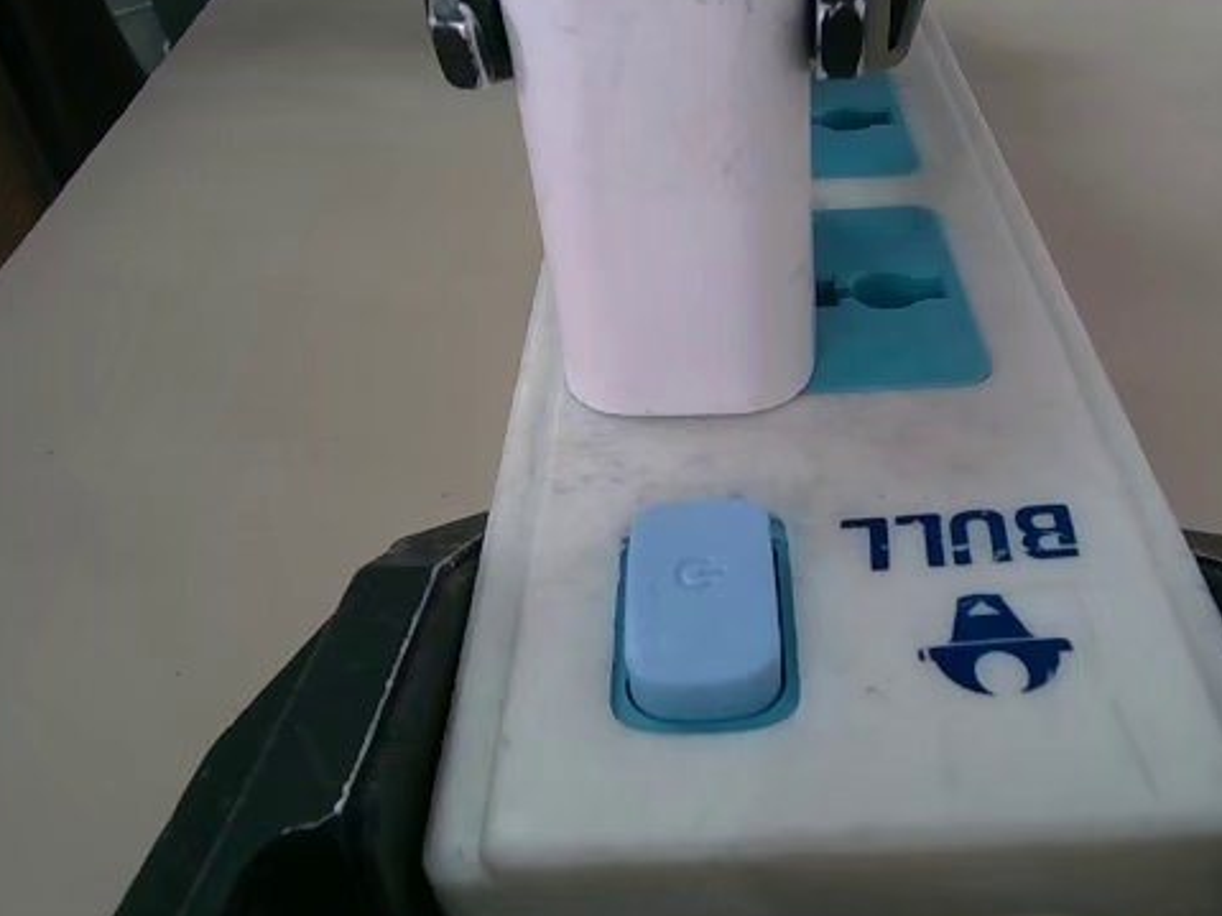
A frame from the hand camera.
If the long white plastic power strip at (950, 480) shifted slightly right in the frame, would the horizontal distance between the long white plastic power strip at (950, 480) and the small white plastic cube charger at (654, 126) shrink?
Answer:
no
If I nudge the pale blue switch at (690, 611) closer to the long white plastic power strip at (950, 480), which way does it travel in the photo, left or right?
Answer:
right
